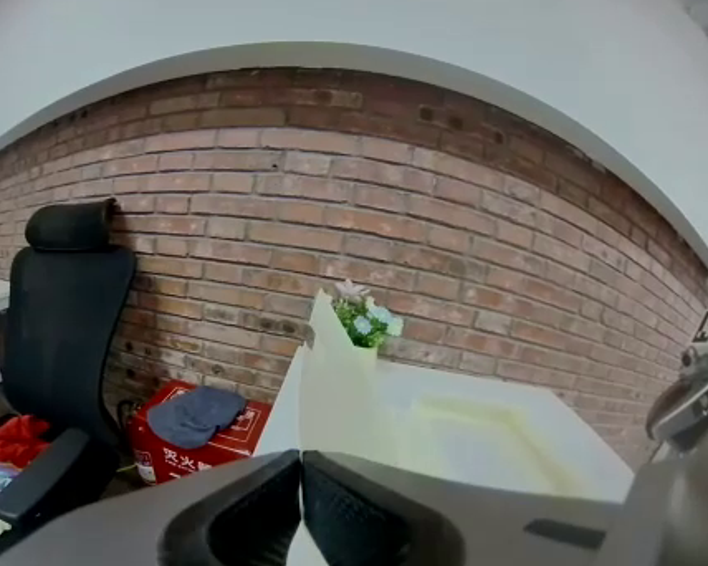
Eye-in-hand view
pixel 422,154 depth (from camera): 601mm.
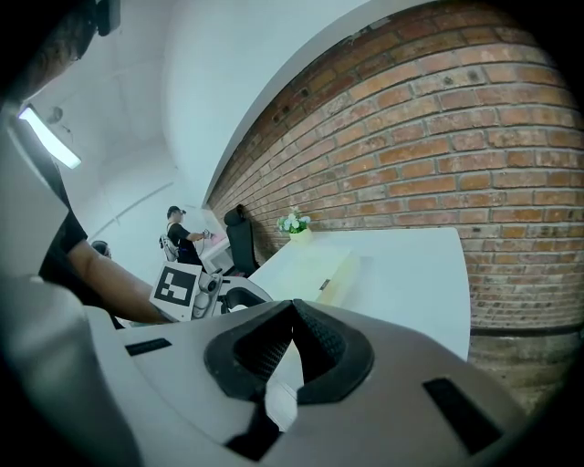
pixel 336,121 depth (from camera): 412mm.
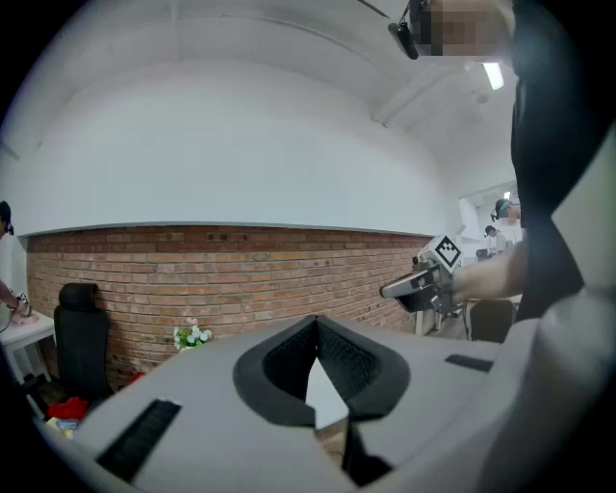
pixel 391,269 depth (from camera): 1295mm.
